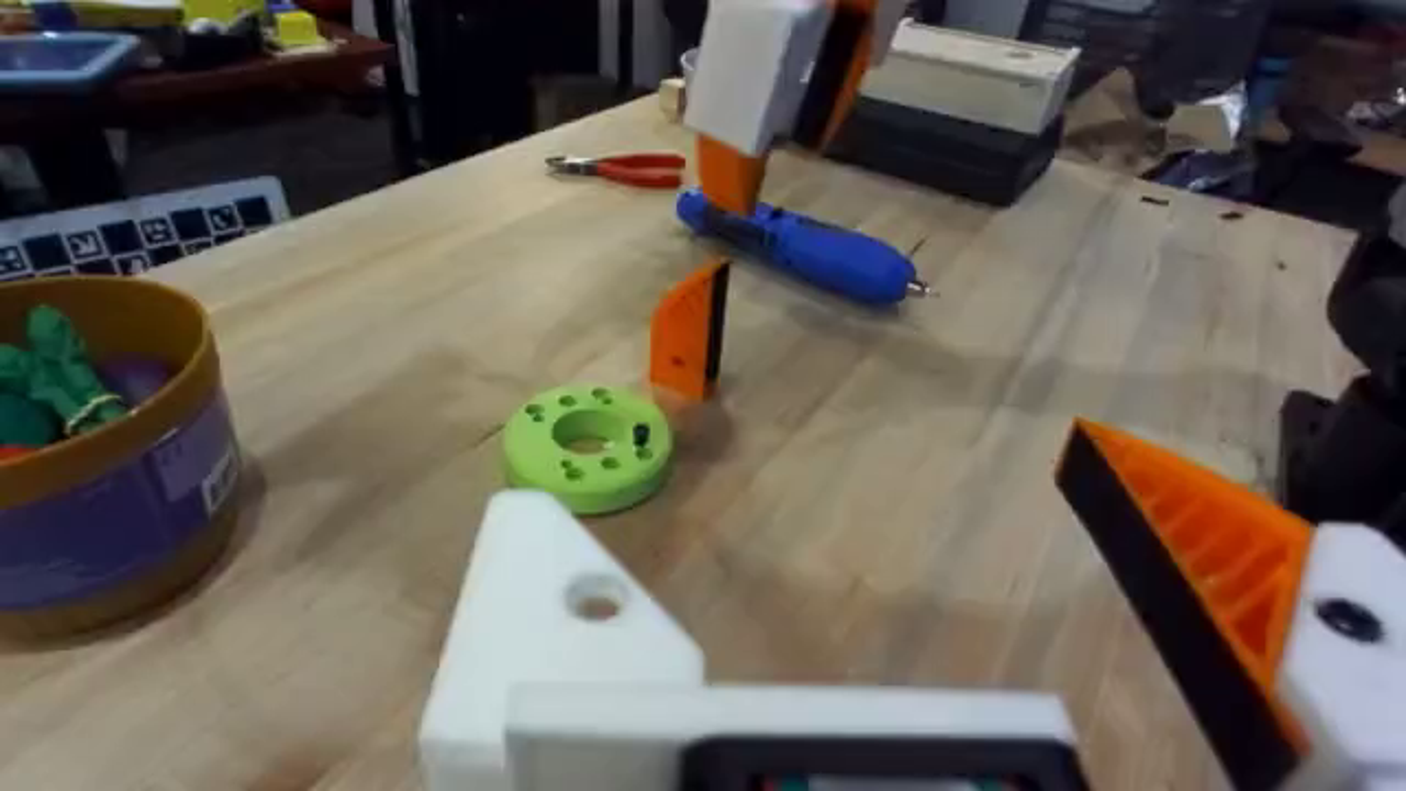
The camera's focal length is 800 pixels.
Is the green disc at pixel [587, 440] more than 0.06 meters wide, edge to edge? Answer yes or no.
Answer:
Yes.
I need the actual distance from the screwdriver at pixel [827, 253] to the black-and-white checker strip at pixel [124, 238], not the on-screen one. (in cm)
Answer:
Approximately 133.4 centimeters.
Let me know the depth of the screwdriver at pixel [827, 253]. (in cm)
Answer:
The screwdriver at pixel [827, 253] sits about 58.3 centimeters away.
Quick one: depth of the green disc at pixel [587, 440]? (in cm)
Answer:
I'd say 44.0 centimeters.
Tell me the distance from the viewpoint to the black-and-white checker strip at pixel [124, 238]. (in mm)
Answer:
Approximately 1361 millimeters.
